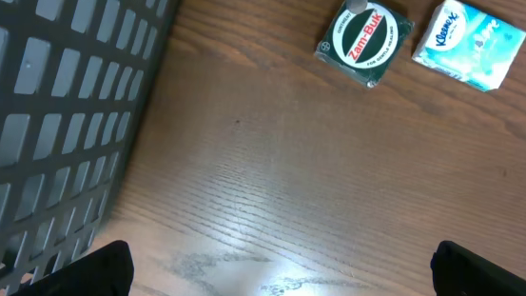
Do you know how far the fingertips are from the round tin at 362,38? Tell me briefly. The distance from the fingertips to the round tin at 362,38 is 225 mm.
